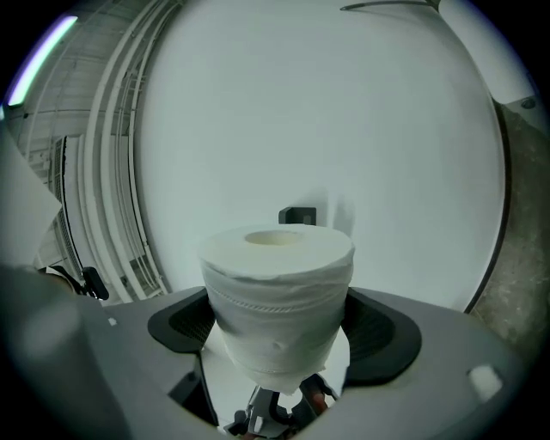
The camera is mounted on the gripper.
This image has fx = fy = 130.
Query: How much distance separates the camera from the holder at (x=297, y=215)? In m, please.
Result: 0.405
Query: How much distance separates the camera from the spot at pixel (x=350, y=234)? In m, please.
Result: 0.382
Query: How much distance separates the camera from the spot at pixel (x=180, y=137)? In m, please.
Result: 0.482
Query: How much distance separates the camera from the spot at pixel (x=201, y=147)? In m, please.
Result: 0.451
Query: How much distance separates the camera from the spot at pixel (x=364, y=256)? In m, please.
Result: 0.381
Query: How much distance separates the camera from the spot at pixel (x=198, y=111)? In m, please.
Result: 0.409
